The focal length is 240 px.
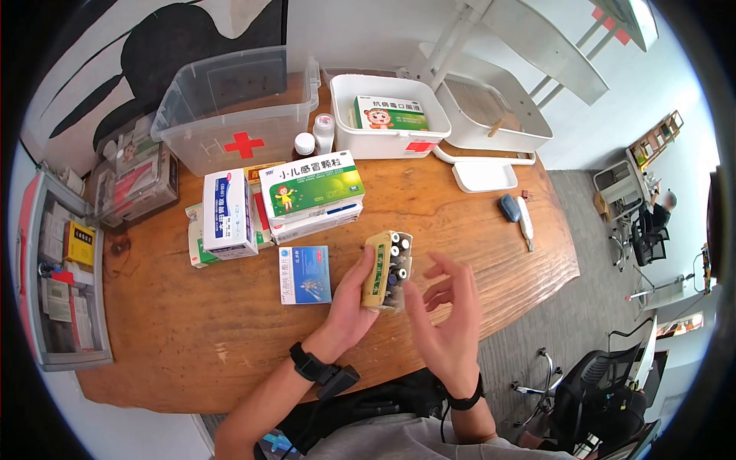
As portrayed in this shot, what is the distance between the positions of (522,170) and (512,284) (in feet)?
1.180

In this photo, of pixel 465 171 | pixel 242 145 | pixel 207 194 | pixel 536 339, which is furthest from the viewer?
pixel 536 339

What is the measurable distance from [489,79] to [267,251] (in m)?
0.858

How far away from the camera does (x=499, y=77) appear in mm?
610

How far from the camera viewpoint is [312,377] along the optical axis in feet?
0.890

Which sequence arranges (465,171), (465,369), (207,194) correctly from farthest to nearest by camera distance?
(465,171) → (207,194) → (465,369)

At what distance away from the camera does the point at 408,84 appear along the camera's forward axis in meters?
0.419

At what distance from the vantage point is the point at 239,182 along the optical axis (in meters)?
0.272

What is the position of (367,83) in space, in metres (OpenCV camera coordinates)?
(-0.003, -0.287, 0.413)

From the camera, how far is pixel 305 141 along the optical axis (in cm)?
32.4

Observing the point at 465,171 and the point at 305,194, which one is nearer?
the point at 305,194

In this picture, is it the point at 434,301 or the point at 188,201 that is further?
the point at 188,201

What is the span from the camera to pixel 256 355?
0.989 feet

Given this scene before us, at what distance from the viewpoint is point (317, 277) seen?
1.131ft

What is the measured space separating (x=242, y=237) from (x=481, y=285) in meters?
0.433

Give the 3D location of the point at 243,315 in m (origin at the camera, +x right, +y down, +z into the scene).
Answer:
(-0.199, 0.142, 0.317)

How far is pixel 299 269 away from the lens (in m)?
0.343

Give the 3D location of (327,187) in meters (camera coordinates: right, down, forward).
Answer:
(-0.056, -0.053, 0.319)

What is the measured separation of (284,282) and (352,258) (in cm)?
12.0

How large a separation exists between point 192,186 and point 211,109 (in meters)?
0.180

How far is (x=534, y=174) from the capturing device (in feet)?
1.982

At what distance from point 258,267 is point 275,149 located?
0.736 ft

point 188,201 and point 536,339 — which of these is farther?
point 536,339
